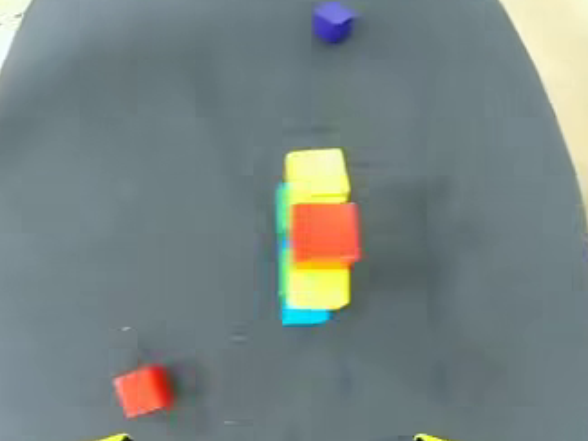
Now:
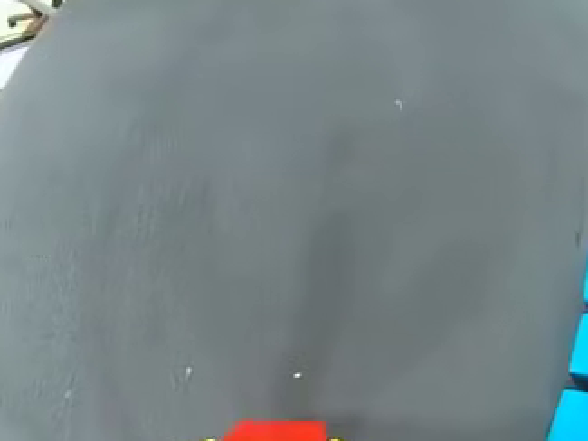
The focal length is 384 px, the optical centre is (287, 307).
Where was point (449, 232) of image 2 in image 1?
[177, 238]
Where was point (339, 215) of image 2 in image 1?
[125, 254]
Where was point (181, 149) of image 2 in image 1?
[55, 251]
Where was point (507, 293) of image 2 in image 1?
[218, 254]
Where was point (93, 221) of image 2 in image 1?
[30, 299]
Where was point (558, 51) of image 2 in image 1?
[246, 79]
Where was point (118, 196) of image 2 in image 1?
[37, 283]
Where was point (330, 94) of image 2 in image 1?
[108, 196]
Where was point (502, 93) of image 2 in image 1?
[199, 141]
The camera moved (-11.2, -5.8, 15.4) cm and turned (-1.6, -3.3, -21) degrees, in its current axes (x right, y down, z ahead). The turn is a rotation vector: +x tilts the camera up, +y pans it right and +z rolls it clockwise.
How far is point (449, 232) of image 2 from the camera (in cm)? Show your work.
Match in image 1: (177, 238)
Lens distortion: too large to triangulate
Depth: about 14.7 cm
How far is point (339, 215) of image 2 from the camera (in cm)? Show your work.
Match in image 1: (125, 254)
Lens distortion: too large to triangulate
Depth: about 14.8 cm
